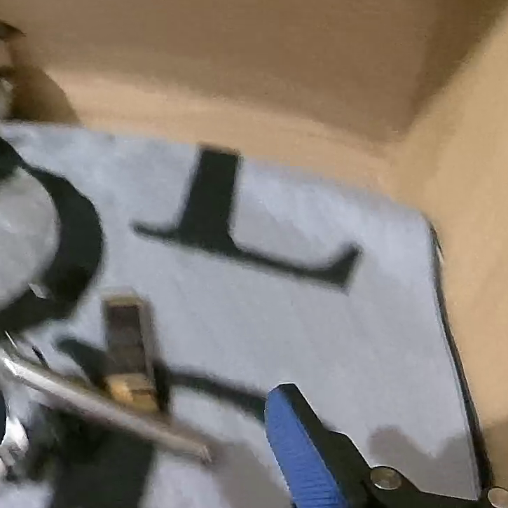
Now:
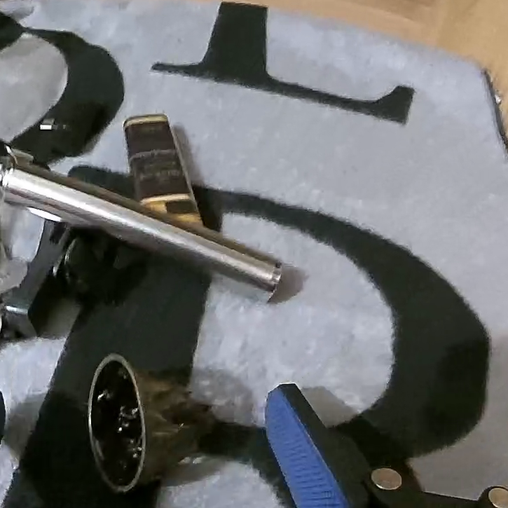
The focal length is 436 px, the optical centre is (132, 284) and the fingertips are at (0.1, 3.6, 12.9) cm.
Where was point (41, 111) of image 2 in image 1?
[33, 269]
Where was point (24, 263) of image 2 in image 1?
[19, 421]
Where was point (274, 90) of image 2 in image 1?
[234, 257]
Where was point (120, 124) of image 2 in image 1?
[98, 296]
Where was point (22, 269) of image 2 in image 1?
[17, 426]
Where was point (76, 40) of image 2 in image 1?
[67, 187]
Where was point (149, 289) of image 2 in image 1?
[112, 455]
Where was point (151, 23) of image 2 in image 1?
[134, 170]
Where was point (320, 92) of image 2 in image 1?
[276, 259]
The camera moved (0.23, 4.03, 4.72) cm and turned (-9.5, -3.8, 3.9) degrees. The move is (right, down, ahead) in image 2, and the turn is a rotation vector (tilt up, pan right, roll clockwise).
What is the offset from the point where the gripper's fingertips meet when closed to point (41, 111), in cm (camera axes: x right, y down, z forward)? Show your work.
In image 1: (33, 269)
Lens distortion: too large to triangulate
Depth by eye ~ 20.6 cm
Right of the camera ~ -4.6 cm
Down from the camera ~ -8.8 cm
Offset = (right, down, depth) - fingertips = (-4.6, -8.8, 20.6) - (0.1, 3.6, 12.9) = (-4.7, -12.4, 7.7) cm
Between the fingers? no
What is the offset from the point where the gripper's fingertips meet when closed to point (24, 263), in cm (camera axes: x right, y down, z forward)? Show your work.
In image 1: (19, 421)
Lens distortion: too large to triangulate
Depth by eye ~ 14.7 cm
Right of the camera = (x - centre x) * depth / focal length = (24 - 132) * 14.7 / 436 = -3.6 cm
Down from the camera = (y - centre y) * depth / focal length = (263 - 284) * 14.7 / 436 = -0.7 cm
Offset = (right, down, depth) - fingertips = (-3.6, -0.7, 14.7) - (0.1, 3.6, 12.9) = (-3.7, -4.3, 1.8) cm
Between the fingers? no
